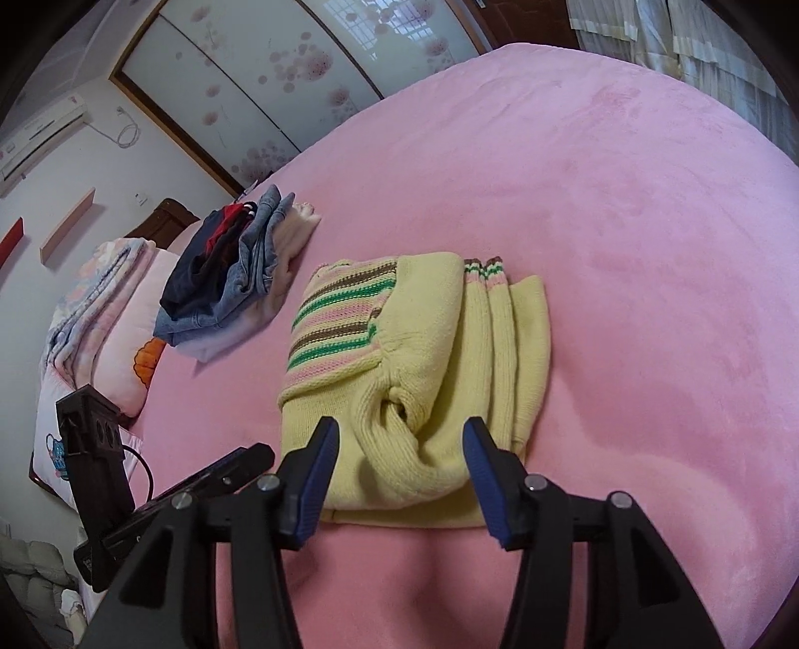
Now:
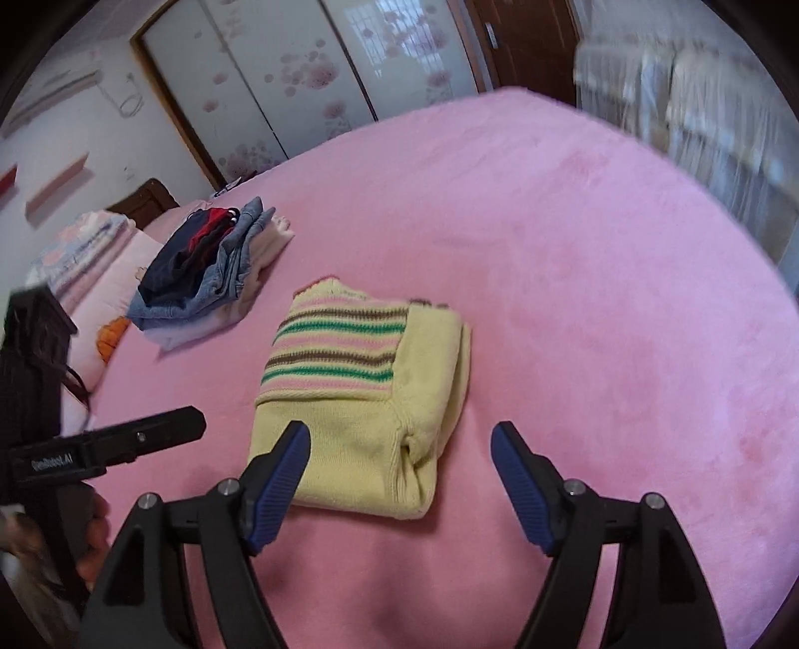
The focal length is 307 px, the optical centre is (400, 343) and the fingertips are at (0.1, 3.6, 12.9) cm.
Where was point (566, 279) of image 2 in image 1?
[640, 214]
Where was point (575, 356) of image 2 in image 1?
[671, 298]
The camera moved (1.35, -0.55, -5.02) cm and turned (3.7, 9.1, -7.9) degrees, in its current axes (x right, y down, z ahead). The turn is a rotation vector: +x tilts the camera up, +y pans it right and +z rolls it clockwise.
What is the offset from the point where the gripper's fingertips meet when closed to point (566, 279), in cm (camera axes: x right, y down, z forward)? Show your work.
Same point in image 1: (640, 214)
Lens distortion: too large to triangulate
Depth by eye ~ 25.3 cm
Right of the camera ~ 15.5 cm
Down from the camera ~ -6.0 cm
Offset = (right, down, depth) - fingertips = (15.5, -6.0, 25.3) - (0.1, 3.6, 12.9) = (15.4, -9.6, 12.4) cm
Between the fingers? no
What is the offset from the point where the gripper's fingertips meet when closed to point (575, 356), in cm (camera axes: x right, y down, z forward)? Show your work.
Same point in image 1: (671, 298)
Lens distortion: too large to triangulate
Depth by eye ~ 20.9 cm
Right of the camera ~ 13.4 cm
Down from the camera ~ 1.0 cm
Offset = (right, down, depth) - fingertips = (13.4, 1.0, 20.9) - (0.1, 3.6, 12.9) = (13.3, -2.6, 8.0) cm
Between the fingers? no
